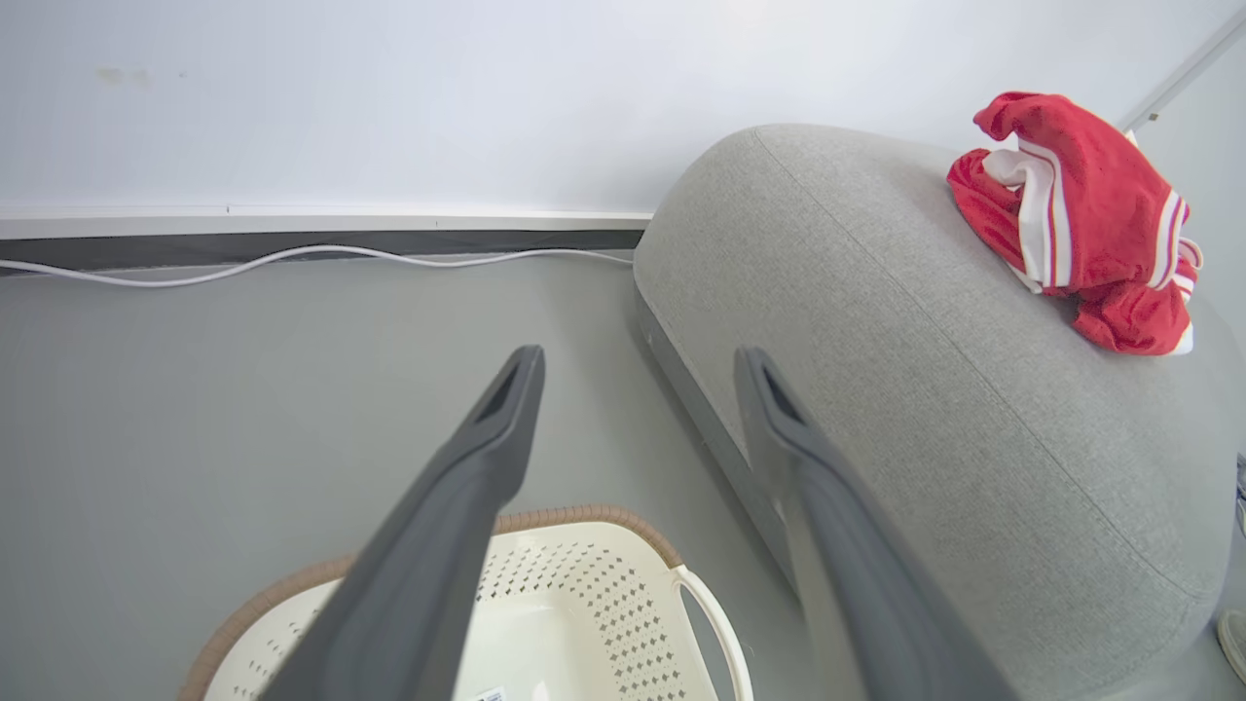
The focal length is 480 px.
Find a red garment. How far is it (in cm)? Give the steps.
Position in the image: (1066, 202)
Edge pixels: (1031, 288), (1148, 162)
Size in pixels = √((1148 - 1031)² + (288 - 162)²) = 172 px
Physical size ≈ 12.4 cm
Distance = focal length · physical size / size in pixels = 480 · 12.4 / 172 = 34.6 cm
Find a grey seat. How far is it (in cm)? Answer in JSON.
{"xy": [1044, 449], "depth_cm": 30.8}
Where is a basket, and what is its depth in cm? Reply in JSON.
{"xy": [581, 629], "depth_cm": 42.5}
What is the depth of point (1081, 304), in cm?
38.7
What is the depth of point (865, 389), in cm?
37.2
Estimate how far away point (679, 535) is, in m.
0.52
